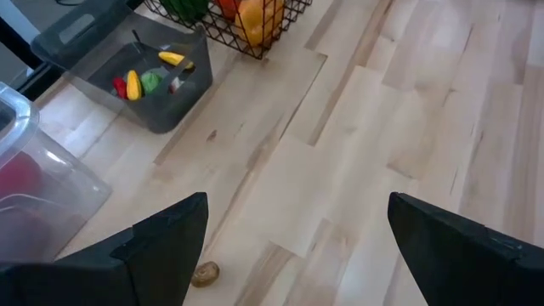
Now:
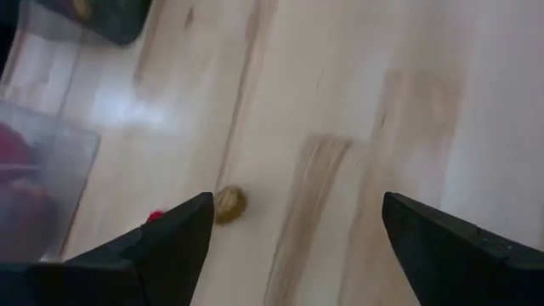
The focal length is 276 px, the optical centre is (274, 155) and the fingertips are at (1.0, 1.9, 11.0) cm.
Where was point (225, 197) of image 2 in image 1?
[207, 269]
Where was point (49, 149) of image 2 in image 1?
[59, 183]
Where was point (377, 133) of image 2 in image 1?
[308, 254]
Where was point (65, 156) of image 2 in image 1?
[73, 195]
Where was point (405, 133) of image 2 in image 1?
[323, 260]
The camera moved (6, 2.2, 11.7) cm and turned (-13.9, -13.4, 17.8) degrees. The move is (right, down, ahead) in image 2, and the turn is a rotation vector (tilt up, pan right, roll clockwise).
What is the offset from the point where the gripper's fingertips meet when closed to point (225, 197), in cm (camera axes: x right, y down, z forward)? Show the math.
Same point in image 1: (207, 269)
Lens distortion: small
Corrected for the turn = (207, 269) rotated by (13.9, 13.4, -17.8) degrees = (299, 200)
Shift in x = 299 - 225 = 74 px
Pixels from centre = 299 - 274 = 25 px
Depth = (focal length * move right - pixels from centre * move ahead) / shift = (276 * 6 - 25 * 11.7) / 74 = (1656 - 292.5) / 74 = 1363.5 / 74 = 18.4 cm
Right of the camera = (x - centre x) * depth / focal length = (225 - 274) * 18.4 / 276 = -3.3 cm
Down from the camera = (y - centre y) * depth / focal length = (197 - 155) * 18.4 / 276 = 2.8 cm
From the fingertips = (right, down, depth) - fingertips = (-3.3, 2.8, 18.4) - (1.0, 1.9, 11.0) = (-4.3, 0.9, 7.4) cm
Would the fingertips close on that exact spot? no
